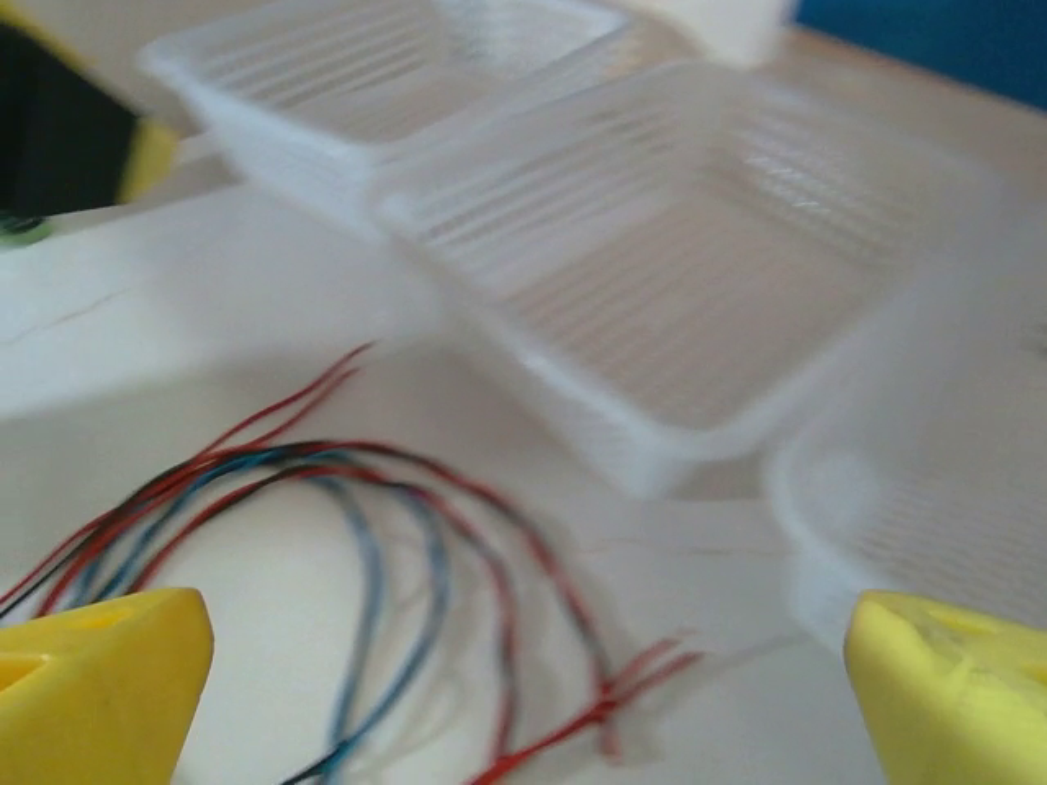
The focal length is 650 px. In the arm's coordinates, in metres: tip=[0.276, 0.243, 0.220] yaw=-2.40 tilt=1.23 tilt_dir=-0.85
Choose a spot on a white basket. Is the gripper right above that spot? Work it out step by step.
White basket: at (663, 249)
Going straight down, the gripper lands: below the image
Gap right in the image ≈ 0.119 m
Gap up in the image ≈ 0.387 m
Image right, in the arm's axes = (cos(yaw), sin(yaw)) = (cos(-2.40), sin(-2.40)) = (-0.737, -0.675)
Image up, in the arm's axes = (-sin(yaw), cos(yaw)) = (0.675, -0.737)
Move = gap right · image right + gap up · image up = 0.119 · (-0.737, -0.675) + 0.387 · (0.675, -0.737) = (0.174, -0.366) m
New position = tip + move = (0.276, 0.243) + (0.174, -0.366) = (0.450, -0.123) m
Length of the move = √(0.174² + (-0.366)²) = 0.405 m
Lined up (within 0.02 m)? 0.405 ≥ 0.02, so no
